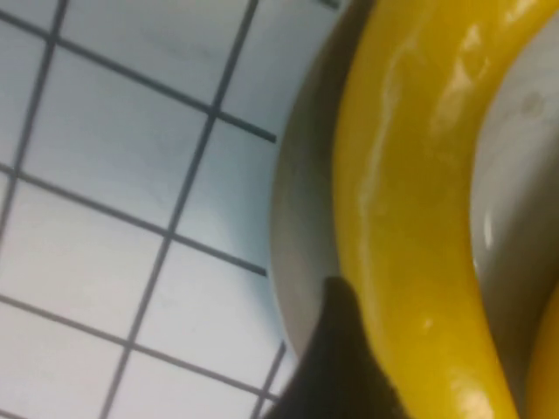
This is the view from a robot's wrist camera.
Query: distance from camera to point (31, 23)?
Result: 15.5 cm
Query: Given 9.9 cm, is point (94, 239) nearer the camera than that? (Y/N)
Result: N
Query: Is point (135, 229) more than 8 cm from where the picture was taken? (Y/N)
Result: Y
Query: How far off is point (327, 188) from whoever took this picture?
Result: 16.4 cm
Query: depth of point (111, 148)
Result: 16.6 cm
